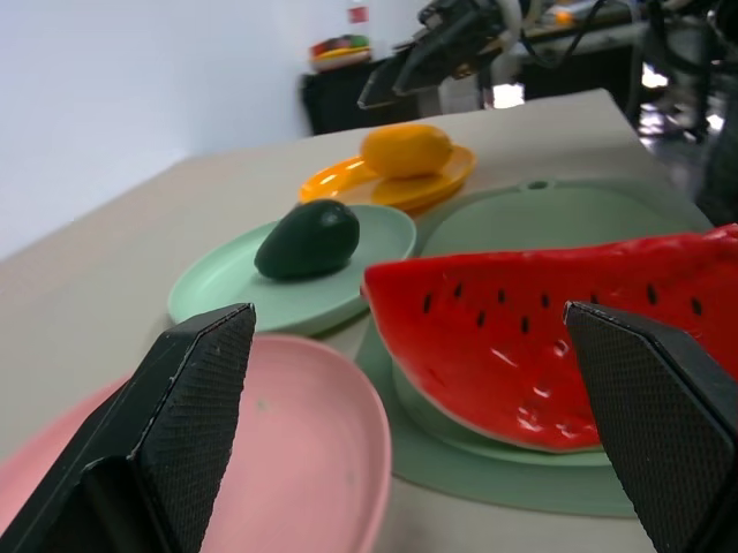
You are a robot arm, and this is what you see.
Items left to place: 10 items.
### The surface at (356, 406): less than 4 inches from camera? Return a boolean.
false

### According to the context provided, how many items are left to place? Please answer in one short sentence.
There are 10 items left to place.

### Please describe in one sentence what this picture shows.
A close view from a gripper shows a red toy watermelon slice between its dark jaws, with coloured plates, a dark green avocado-like item and a yellow oval fruit on a light table, and other robotic equipment in the background.

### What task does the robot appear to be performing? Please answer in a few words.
Handling toy fruit on plates

### Checking: how far is the yellow mango at (405, 150) from my camera right now? Roughly is fine.
18 inches

### Depth comparison between the surface at (168, 431) and the surface at (2, 275): which is farther?
the surface at (2, 275)

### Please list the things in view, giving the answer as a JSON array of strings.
["watermelon slice", "dark green avocado-like item", "yellow oval fruit", "pink plate", "light green plate", "yellow-orange plate", "green mat", "black gripper jaws", "light table", "background robotic equipment"]

